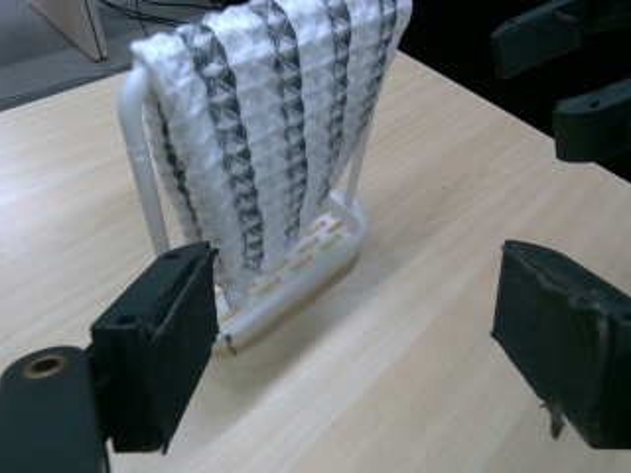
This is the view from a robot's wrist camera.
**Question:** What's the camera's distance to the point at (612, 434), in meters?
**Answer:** around 0.065 m

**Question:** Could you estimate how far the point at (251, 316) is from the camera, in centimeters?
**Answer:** around 27.1 cm

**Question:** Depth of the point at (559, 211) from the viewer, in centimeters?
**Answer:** around 39.6 cm

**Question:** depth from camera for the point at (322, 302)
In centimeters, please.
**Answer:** around 31.1 cm

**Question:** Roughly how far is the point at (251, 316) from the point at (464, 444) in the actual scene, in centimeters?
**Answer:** around 15.3 cm

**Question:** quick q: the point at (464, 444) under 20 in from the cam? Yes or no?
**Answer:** yes

